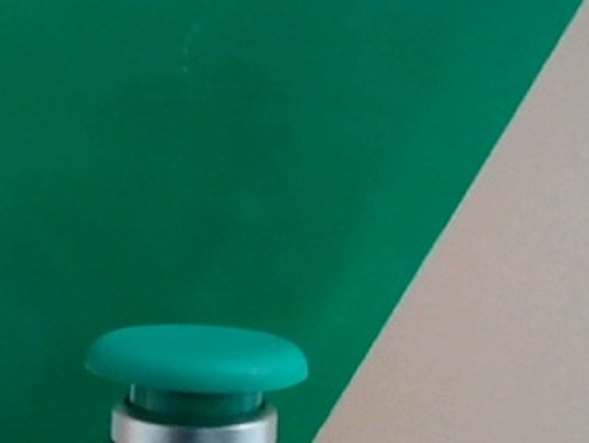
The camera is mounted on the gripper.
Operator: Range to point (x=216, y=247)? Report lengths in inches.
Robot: I'd say 8.8 inches.
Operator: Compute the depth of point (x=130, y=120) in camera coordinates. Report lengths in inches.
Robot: It's 8.1 inches away.
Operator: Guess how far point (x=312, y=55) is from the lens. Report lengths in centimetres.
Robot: It's roughly 21.9 centimetres from the lens.
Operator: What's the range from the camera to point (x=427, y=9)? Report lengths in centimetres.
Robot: Its depth is about 22.8 centimetres.
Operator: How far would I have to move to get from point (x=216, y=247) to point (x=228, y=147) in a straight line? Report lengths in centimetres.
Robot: Approximately 2.8 centimetres.
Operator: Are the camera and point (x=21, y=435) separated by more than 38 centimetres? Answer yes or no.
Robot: no
